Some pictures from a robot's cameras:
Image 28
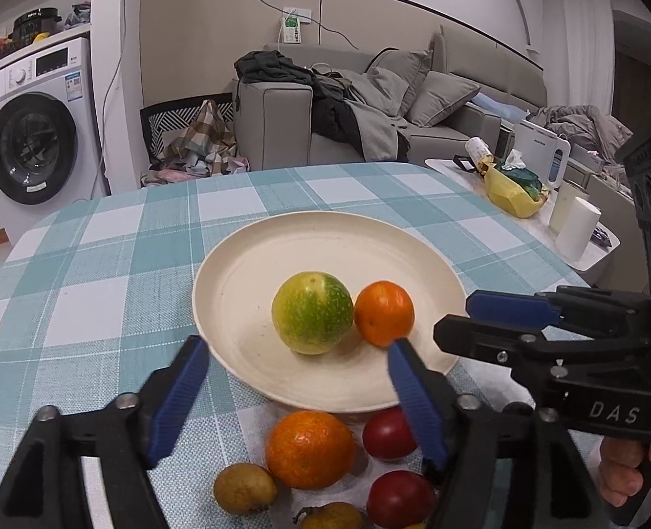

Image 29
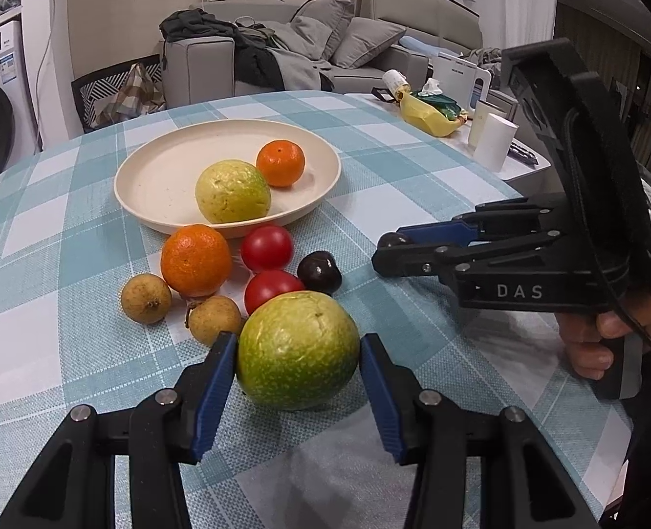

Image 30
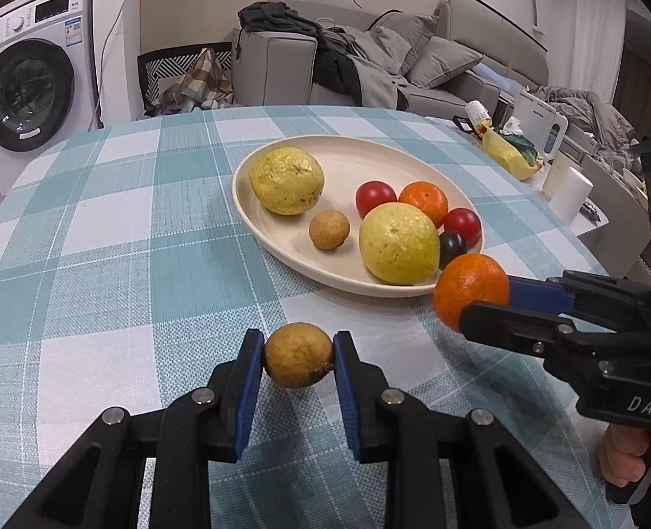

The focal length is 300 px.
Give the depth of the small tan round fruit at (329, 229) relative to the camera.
~18.6 centimetres
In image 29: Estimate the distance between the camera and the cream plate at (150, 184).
~23.1 centimetres
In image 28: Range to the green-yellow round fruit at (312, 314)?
~15.6 centimetres
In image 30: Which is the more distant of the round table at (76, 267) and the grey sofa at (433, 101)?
the grey sofa
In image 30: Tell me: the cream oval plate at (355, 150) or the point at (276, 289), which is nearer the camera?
the point at (276, 289)
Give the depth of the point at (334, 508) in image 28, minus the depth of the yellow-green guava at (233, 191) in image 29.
-7.6 centimetres
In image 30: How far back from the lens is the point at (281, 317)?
~16.3 centimetres
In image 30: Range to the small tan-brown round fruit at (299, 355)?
~10.7 centimetres
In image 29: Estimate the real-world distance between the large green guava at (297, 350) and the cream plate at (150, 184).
~22.1 centimetres
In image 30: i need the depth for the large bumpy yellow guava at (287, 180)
~18.7 centimetres
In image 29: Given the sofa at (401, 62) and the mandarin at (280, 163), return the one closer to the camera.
the mandarin
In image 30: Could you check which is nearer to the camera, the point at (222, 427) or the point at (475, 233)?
the point at (222, 427)
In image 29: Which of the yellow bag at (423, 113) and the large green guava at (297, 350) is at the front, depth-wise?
the large green guava
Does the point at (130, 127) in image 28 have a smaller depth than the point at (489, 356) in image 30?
nope
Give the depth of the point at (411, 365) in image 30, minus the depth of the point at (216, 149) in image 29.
-13.1 centimetres
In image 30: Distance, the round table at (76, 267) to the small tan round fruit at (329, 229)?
~17.6 centimetres
